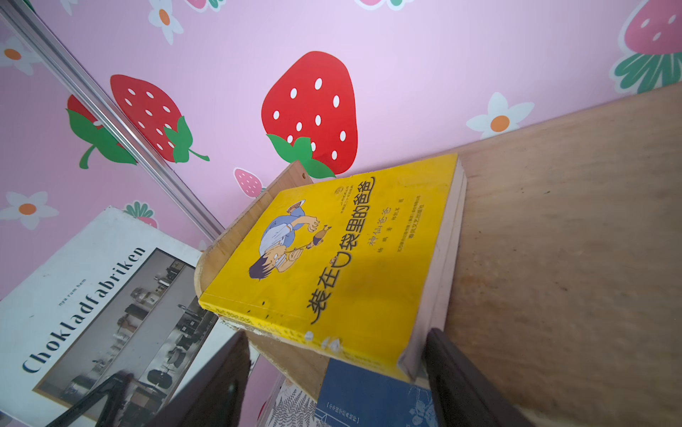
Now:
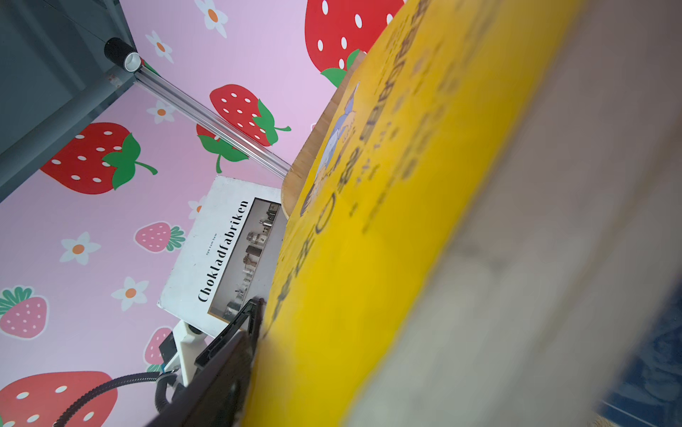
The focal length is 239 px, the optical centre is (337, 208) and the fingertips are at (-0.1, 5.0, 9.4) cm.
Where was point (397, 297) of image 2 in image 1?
out of view
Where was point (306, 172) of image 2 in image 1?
[231, 249]
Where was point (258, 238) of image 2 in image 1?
[147, 297]
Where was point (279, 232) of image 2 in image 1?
[178, 296]
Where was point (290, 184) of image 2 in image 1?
[212, 259]
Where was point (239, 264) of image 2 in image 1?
[109, 325]
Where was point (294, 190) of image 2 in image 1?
[214, 266]
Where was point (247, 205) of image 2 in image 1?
[144, 254]
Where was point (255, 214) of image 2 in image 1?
[150, 267]
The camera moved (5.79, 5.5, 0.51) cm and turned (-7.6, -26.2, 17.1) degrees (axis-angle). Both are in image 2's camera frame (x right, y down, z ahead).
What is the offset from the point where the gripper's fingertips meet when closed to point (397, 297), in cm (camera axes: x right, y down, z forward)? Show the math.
Same point in image 1: out of view, so can't triangulate
Estimated depth ≈ 4.6 cm
Right of the camera = (x − centre x) × depth ÷ focal length = (397 − 337) × 4.6 ÷ 239 = 1.2 cm
Down from the camera = (y − centre y) × depth ÷ focal length = (297 − 208) × 4.6 ÷ 239 = 1.7 cm
Offset = (right, down, depth) − fingertips = (1.2, 1.7, 4.6) − (-0.1, 5.0, 9.4) = (1.3, -3.3, -4.8) cm
Between the fingers? no
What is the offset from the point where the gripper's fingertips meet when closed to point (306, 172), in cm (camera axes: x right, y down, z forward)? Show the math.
Same point in image 1: (231, 249)
Lens distortion: small, but non-square pixels can throw off triangulation
Estimated depth ≈ 26.4 cm
Right of the camera ≈ -3.4 cm
Down from the camera ≈ -3.8 cm
Offset = (right, down, depth) − fingertips = (-3.4, -3.8, 26.4) − (-0.1, 5.0, 9.4) = (-3.3, -8.8, 17.0) cm
Between the fingers? no
